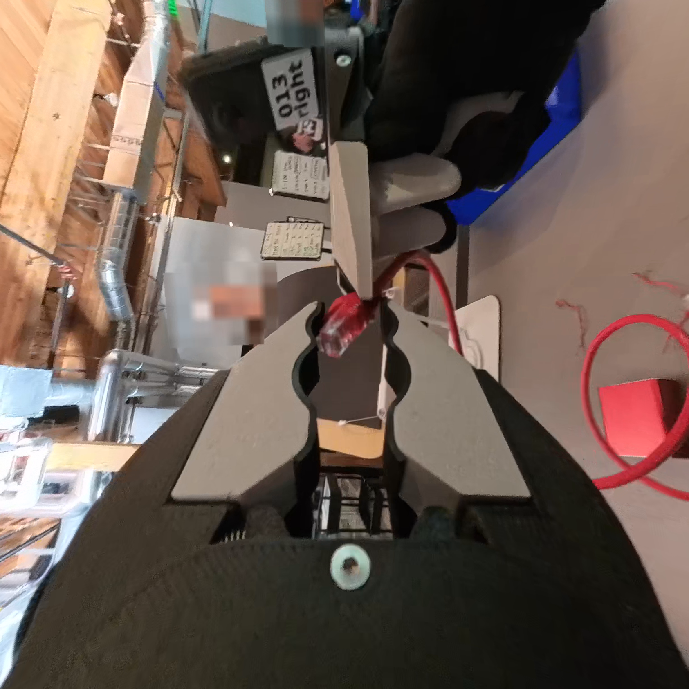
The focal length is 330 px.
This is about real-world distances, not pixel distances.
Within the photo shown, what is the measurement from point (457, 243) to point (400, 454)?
0.703m

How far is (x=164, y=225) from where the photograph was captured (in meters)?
4.593

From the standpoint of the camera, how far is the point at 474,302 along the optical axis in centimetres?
59.5

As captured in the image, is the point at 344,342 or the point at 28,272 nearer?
the point at 344,342

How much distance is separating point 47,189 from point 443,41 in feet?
12.595

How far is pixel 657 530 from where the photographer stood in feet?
0.909

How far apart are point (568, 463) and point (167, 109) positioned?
6628 mm

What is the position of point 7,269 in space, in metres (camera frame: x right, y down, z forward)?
(-2.648, -0.591, 2.667)

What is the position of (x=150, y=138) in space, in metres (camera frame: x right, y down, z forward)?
(-1.950, -2.083, 3.343)

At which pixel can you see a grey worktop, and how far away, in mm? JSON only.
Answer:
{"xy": [598, 200], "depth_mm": 363}

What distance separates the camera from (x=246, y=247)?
4.886 meters

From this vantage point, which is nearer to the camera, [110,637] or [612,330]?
[110,637]

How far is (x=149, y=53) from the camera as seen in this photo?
332.4 cm

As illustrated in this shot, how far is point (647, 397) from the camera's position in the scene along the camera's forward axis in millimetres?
271

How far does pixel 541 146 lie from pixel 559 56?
339 mm

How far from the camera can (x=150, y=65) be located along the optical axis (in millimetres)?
3309

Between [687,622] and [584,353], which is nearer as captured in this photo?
[687,622]

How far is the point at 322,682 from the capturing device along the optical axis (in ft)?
0.131
